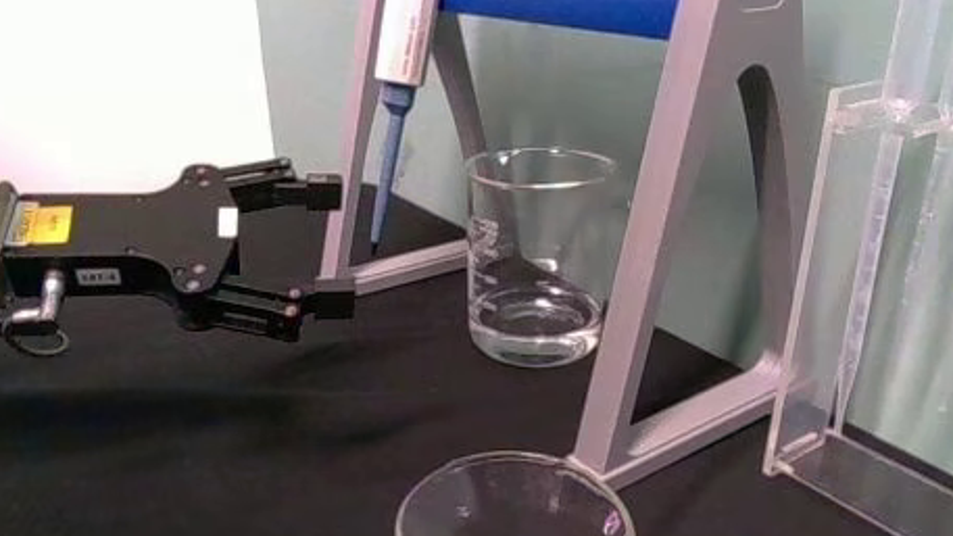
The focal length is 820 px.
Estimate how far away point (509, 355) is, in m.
0.51
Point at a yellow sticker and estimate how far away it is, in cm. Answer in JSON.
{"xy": [42, 226], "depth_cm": 35.0}
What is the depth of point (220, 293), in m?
0.35
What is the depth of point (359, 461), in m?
0.42
